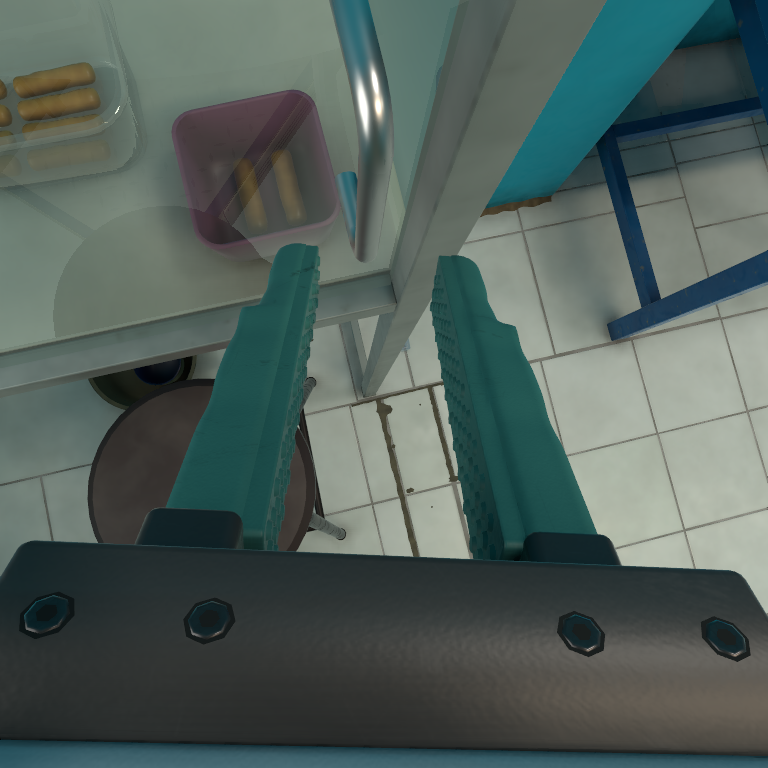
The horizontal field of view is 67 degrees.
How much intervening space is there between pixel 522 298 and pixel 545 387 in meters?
0.189

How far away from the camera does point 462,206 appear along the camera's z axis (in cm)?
22.9

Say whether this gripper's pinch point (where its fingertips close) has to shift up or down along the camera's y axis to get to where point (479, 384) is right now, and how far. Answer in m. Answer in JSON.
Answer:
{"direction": "down", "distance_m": 0.030}

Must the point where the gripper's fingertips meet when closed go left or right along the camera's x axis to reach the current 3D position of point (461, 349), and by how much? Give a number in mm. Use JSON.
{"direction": "right", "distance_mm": 18}

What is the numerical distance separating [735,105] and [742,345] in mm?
470

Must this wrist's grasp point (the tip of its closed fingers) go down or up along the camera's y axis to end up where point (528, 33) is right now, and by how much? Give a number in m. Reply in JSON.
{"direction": "up", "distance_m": 0.049}

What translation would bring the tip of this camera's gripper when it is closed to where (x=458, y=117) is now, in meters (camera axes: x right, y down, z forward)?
(0.024, -0.048, 0.005)

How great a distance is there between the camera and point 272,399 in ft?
0.335

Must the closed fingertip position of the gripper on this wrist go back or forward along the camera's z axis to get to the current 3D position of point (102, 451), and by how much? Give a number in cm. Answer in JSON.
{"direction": "forward", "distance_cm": 49.6}

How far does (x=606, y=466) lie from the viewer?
46.20 inches

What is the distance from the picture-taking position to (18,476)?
1.099m

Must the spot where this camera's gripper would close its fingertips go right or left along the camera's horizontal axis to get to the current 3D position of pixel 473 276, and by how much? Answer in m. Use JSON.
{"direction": "right", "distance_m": 0.025}

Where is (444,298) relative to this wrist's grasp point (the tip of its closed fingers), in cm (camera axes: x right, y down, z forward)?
(1.7, 0.9, -1.9)

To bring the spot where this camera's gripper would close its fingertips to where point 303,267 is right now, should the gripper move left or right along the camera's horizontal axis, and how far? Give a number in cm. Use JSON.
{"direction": "left", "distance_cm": 1.8}

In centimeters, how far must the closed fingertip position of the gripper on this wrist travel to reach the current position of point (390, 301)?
21.9

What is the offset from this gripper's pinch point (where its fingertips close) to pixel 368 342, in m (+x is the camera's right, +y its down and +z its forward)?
(-0.029, -0.053, 1.003)

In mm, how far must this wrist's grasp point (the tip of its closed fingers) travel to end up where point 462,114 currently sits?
53

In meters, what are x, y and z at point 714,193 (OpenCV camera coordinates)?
(0.711, -0.410, 1.249)

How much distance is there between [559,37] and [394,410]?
1.031 meters

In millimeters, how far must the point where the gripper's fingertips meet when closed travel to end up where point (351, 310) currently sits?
217
